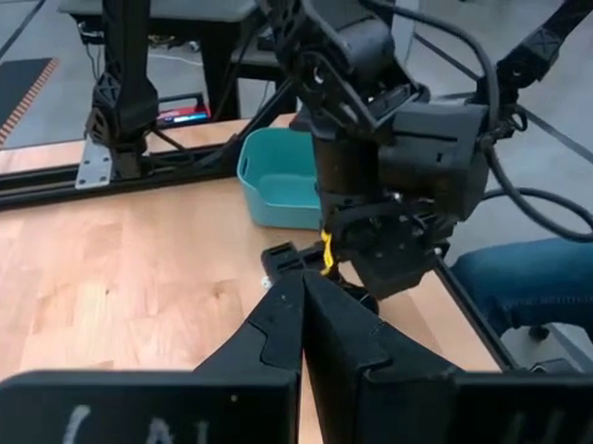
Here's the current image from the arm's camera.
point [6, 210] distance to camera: 54.8 centimetres.
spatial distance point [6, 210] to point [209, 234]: 31.0 centimetres.
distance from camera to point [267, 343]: 6.6 centimetres.
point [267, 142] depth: 57.7 centimetres.
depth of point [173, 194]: 58.8 centimetres.
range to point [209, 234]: 52.5 centimetres.
